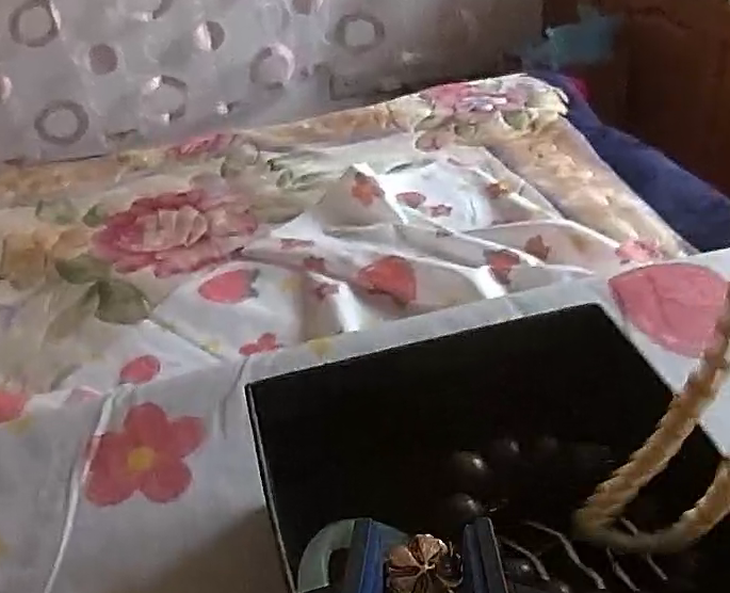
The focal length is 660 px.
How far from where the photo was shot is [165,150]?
123.0cm

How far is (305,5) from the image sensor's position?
5.991ft

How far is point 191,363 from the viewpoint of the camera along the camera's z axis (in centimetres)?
71.3

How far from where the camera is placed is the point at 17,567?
214 mm

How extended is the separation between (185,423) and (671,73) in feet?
5.644

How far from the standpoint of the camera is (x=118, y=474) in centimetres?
25.0

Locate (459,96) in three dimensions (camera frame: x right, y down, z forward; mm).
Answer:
(185, -408, 1280)

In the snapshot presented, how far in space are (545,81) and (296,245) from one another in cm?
75.7

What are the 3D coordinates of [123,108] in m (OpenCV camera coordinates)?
(-0.721, -0.570, 1.809)

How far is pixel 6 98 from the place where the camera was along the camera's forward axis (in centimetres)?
165.4

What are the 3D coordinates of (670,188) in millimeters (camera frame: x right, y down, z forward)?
(497, -189, 988)

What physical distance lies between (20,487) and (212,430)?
0.091 m

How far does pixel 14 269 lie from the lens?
0.900 meters

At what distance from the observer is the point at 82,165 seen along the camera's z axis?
118.8 centimetres

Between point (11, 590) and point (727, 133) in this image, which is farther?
point (727, 133)

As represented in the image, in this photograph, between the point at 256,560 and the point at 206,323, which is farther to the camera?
the point at 206,323

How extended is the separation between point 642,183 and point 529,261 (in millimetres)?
371

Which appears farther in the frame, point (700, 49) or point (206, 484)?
point (700, 49)

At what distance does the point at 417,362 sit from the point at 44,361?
67.6 centimetres

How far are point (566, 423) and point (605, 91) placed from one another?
1.734 m

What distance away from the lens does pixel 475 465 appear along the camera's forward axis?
20.1cm

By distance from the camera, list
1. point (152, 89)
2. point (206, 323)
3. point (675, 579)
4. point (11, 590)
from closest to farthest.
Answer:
point (675, 579) → point (11, 590) → point (206, 323) → point (152, 89)

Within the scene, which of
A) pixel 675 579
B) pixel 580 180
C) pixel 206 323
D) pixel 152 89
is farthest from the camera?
pixel 152 89
